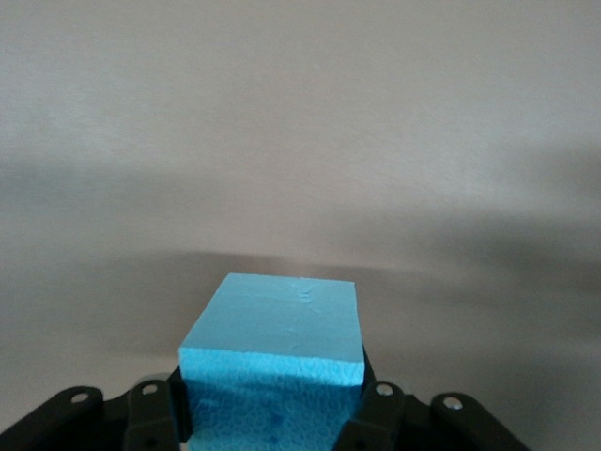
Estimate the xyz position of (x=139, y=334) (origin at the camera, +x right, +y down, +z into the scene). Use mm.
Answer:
(-110, 71, 243)

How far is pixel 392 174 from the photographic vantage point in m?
0.242

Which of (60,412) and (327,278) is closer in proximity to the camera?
(60,412)

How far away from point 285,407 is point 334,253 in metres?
0.139

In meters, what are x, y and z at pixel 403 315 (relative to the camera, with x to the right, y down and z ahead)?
(0.070, 0.060, 0.256)

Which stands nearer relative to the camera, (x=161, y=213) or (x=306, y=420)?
(x=306, y=420)

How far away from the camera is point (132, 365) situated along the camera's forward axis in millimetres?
246

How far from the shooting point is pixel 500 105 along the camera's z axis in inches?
9.50

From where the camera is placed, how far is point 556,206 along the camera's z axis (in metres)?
0.254

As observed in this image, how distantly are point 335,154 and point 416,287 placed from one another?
0.353 ft

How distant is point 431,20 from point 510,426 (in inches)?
11.71

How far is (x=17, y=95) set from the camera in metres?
0.217

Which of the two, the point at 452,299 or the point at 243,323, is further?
the point at 452,299

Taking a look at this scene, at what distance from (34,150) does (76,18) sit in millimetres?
83

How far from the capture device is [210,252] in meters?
0.240

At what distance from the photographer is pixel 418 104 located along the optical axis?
9.34 inches

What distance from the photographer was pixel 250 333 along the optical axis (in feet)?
0.405
